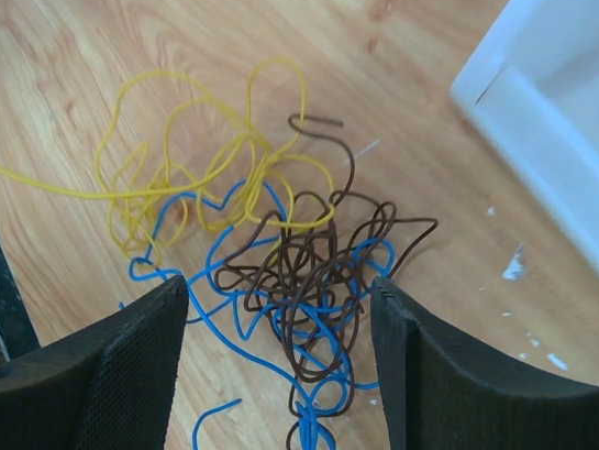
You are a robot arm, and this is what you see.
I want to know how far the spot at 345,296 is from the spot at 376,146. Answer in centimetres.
8 cm.
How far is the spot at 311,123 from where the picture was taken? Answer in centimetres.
26 cm.
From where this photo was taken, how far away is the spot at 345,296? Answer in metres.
0.23 m.
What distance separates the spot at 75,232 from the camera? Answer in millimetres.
290 mm.
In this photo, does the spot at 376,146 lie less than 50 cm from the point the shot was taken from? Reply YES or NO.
YES.
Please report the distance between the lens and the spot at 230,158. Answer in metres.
0.27 m.
